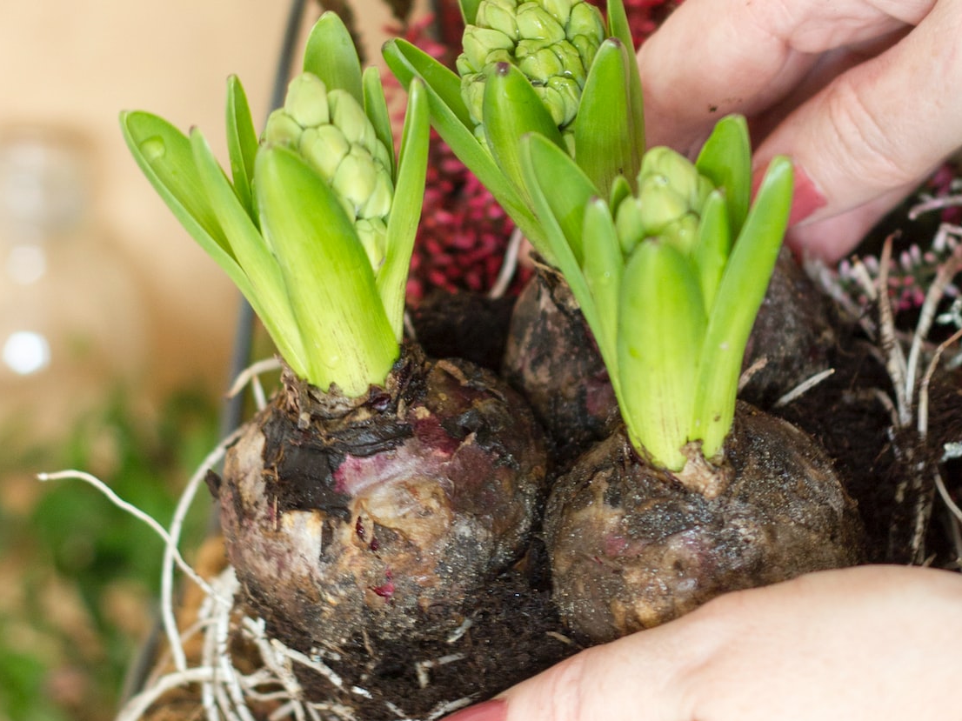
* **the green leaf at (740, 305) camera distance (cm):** 22.4
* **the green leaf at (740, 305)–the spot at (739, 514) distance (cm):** 4.2
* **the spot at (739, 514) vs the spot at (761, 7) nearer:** spot at (739, 514)
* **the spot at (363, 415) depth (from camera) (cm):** 25.2
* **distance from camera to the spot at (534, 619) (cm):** 27.1
